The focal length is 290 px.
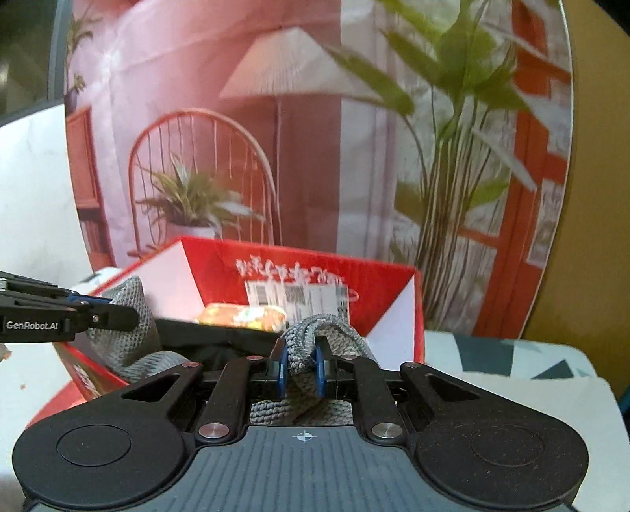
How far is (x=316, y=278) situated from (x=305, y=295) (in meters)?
0.027

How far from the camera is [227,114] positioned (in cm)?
47.5

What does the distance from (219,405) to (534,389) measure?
1.325 ft

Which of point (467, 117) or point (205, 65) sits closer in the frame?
point (467, 117)

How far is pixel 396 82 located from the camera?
0.363 metres

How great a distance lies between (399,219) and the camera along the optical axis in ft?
1.530

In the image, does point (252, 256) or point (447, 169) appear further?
point (447, 169)

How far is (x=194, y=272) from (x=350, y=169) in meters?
0.292

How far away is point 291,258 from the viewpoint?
33.6 cm

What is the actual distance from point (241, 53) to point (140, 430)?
1.854 ft

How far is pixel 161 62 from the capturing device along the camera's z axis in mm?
455

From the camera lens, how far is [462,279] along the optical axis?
1.516ft

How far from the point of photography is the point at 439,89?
1.129ft

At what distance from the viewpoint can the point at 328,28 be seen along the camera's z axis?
349 millimetres

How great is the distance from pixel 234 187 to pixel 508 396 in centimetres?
56.7

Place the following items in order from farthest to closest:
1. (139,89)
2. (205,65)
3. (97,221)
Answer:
1. (97,221)
2. (139,89)
3. (205,65)

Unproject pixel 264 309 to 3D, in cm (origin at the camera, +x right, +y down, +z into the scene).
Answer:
(-4.6, 4.1, 36.6)

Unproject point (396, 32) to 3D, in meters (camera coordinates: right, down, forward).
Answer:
(0.147, -0.373, 0.320)

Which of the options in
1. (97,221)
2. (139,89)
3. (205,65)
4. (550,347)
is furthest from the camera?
(97,221)

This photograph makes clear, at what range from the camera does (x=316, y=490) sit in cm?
4.1

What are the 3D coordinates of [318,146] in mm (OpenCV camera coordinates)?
(29, -213, 455)

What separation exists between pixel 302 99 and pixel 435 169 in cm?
24.2

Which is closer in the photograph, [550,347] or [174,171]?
[550,347]
